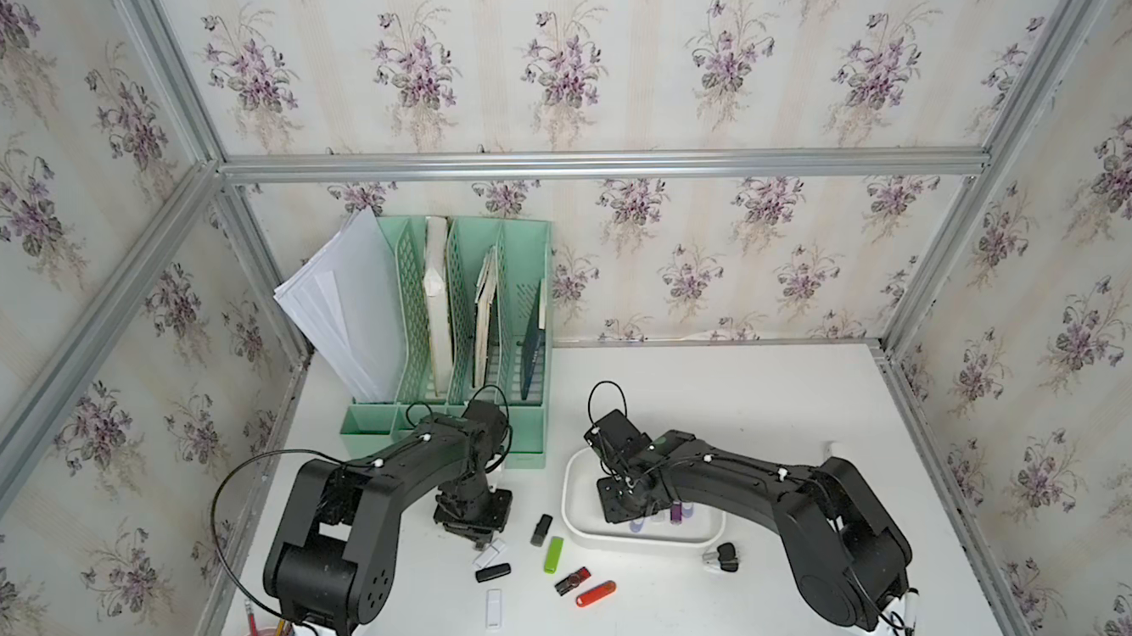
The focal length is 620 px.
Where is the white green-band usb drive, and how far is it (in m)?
(549, 633), 0.871 m
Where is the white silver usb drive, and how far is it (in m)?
(456, 586), 0.913 m
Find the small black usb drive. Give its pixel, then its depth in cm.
(541, 529), 97.0 cm
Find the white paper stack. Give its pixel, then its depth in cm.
(349, 298), 96.6 cm
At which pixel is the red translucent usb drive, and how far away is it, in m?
(606, 588), 0.915 m
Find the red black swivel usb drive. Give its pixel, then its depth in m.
(562, 587), 0.907 m
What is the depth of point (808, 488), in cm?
57.7
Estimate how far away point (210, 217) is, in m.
0.974
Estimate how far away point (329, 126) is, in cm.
93.2
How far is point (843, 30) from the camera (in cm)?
85.9
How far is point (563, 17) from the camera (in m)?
0.842
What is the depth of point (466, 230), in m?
1.062
